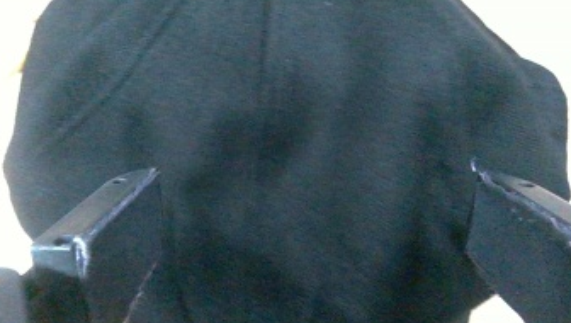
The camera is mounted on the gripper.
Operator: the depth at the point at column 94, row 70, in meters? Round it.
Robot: 0.14 meters.
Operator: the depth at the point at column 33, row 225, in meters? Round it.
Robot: 0.12 meters.
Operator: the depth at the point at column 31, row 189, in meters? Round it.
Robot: 0.12 meters.
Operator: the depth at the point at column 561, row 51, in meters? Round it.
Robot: 0.23 meters.
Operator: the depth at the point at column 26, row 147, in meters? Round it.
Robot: 0.13 meters.
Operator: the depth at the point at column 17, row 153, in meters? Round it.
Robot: 0.13 meters.
